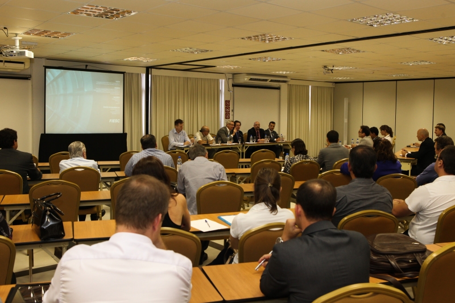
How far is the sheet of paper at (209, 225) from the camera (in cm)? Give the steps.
Endpoints: (190, 222), (228, 227)
Real span ≈ 30.4 cm
Span in pixels = sqrt((228 - 190)^2 + (227 - 222)^2) = 38 px
Focal length ≈ 420 px
Distance from the camera = focal length * real span / span in pixels = 420 * 30.4 / 38 = 336.0 cm
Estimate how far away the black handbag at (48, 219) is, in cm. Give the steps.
Endpoints: (49, 194), (48, 239)
Real span ≈ 32.3 cm
Span in pixels = sqrt((49 - 48)^2 + (239 - 194)^2) = 45 px
Distance from the camera = focal length * real span / span in pixels = 420 * 32.3 / 45 = 301.5 cm
